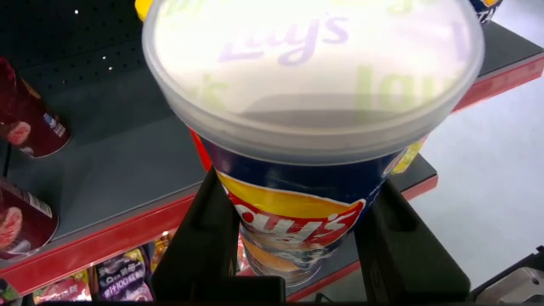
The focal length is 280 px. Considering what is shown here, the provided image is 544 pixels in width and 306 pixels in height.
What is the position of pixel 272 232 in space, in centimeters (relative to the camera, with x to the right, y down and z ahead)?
(0.0, 2.2, 8.1)

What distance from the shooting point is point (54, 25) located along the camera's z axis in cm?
40.5

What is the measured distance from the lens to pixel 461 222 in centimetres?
134.0

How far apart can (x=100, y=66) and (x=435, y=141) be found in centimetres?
168.7

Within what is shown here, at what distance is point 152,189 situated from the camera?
34.0cm

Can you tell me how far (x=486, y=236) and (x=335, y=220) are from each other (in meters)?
1.57

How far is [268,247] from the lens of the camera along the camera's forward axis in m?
0.09

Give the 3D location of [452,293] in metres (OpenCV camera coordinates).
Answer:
(0.040, 0.030, 0.061)

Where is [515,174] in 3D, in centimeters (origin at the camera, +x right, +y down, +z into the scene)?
(131.8, 9.9, 149.5)

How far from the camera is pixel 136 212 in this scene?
324 millimetres

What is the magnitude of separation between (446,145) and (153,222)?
1.71 meters

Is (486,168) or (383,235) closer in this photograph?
(383,235)

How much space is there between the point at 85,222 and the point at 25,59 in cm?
29.3

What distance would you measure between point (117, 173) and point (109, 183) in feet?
0.05

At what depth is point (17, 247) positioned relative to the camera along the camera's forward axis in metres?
0.29

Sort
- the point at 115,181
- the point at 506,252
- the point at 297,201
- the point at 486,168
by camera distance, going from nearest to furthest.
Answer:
the point at 297,201 → the point at 115,181 → the point at 506,252 → the point at 486,168

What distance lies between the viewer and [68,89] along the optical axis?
46.9 centimetres

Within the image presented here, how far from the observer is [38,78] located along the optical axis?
44.3 cm

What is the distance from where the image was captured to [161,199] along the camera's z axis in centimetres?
33.3

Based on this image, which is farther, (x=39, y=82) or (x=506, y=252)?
(x=506, y=252)

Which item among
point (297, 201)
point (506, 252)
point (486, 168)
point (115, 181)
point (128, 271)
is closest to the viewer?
point (297, 201)

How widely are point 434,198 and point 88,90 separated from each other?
150.7 centimetres

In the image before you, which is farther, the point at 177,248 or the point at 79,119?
the point at 79,119
